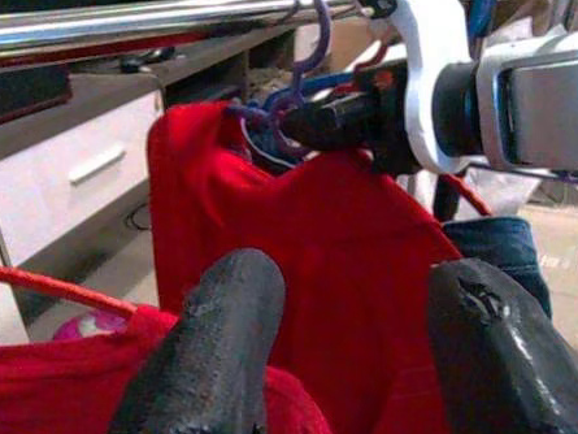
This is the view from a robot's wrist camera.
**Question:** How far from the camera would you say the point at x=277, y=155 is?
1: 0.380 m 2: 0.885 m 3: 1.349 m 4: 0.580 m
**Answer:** 1

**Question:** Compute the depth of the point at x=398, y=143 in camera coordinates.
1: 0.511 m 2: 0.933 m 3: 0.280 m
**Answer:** 3

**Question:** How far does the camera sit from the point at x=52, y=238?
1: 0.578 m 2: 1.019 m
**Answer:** 2

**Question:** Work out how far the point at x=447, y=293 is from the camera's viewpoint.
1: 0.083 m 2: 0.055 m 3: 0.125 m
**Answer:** 1

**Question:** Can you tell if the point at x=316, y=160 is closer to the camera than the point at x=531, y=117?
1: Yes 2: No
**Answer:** 2

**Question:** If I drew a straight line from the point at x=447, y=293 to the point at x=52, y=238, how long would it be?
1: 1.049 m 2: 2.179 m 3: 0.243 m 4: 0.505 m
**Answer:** 1

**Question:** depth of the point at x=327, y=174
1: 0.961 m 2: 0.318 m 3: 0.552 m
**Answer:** 2

